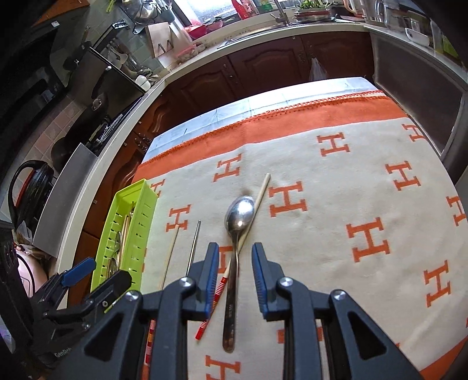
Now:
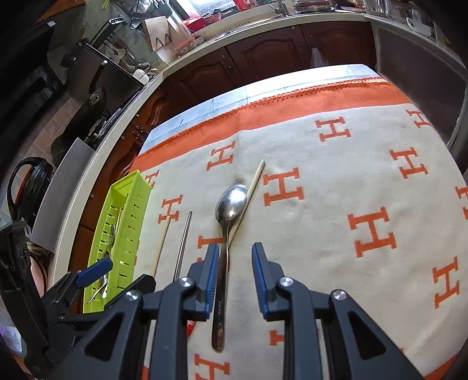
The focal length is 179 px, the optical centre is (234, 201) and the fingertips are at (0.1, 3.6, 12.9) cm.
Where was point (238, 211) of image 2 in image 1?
[246, 222]
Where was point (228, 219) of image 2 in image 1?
[237, 229]
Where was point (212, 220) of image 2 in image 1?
[221, 229]
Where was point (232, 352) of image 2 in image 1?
[242, 352]
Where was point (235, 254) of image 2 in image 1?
[244, 262]
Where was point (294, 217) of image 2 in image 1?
[298, 226]
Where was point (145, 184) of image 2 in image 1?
[152, 192]
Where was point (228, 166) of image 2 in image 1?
[235, 178]
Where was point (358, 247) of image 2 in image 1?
[355, 253]
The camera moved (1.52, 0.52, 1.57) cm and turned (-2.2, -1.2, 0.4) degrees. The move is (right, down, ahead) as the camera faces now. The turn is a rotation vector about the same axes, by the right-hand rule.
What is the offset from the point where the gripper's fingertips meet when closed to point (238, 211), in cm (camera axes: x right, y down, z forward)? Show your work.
In image 1: (246, 222)
Lens distortion: small
With the camera's turn undone = (246, 222) rotated by (2.2, 1.2, -0.4) degrees = (250, 215)
Disparity in x = 250 - 238 = 12 px
Pixels from centre = 250 - 234 = 16 px
Depth = (focal length * move right - pixels from centre * move ahead) / disparity = (179 * 1.52 - 16 * 1.57) / 12 = (272.08 - 25.12) / 12 = 246.96 / 12 = 20.6 cm
Right of the camera = (x - centre x) * depth / focal length = (238 - 234) * 20.6 / 179 = 0.5 cm
Down from the camera = (y - centre y) * depth / focal length = (211 - 201) * 20.6 / 179 = 1.2 cm
From the fingertips = (right, down, depth) - fingertips = (0.5, 1.2, 20.6) - (0.1, 3.6, 12.9) = (0.4, -2.4, 7.7) cm
Would the fingertips close on that exact spot? no
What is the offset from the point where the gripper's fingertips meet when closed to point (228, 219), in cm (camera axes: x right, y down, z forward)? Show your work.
In image 1: (237, 229)
Lens distortion: small
With the camera's turn undone = (237, 229) rotated by (2.2, 1.2, -0.4) degrees = (241, 222)
Disparity in x = 241 - 228 = 13 px
Pixels from centre = 241 - 234 = 7 px
Depth = (focal length * move right - pixels from centre * move ahead) / disparity = (179 * 1.52 - 7 * 1.57) / 13 = (272.08 - 10.99) / 13 = 261.09 / 13 = 20.1 cm
Right of the camera = (x - centre x) * depth / focal length = (228 - 234) * 20.1 / 179 = -0.7 cm
Down from the camera = (y - centre y) * depth / focal length = (219 - 201) * 20.1 / 179 = 2.0 cm
From the fingertips = (right, down, depth) - fingertips = (-0.7, 2.0, 20.1) - (0.1, 3.6, 12.9) = (-0.8, -1.6, 7.2) cm
Would the fingertips close on that exact spot? no
